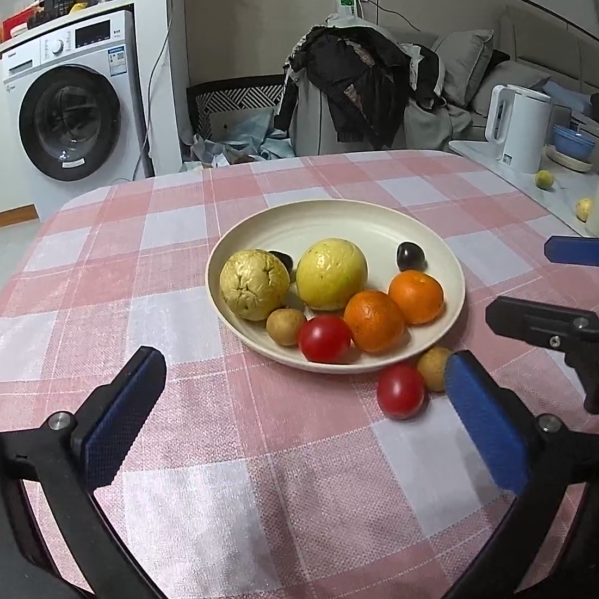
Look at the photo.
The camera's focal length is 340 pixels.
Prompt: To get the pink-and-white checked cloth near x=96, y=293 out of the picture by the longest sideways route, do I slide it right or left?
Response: right

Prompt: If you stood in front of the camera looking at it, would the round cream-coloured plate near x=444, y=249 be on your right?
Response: no

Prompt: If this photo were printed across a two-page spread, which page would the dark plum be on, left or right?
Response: right

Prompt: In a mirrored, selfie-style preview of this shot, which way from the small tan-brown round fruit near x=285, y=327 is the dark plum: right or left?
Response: left

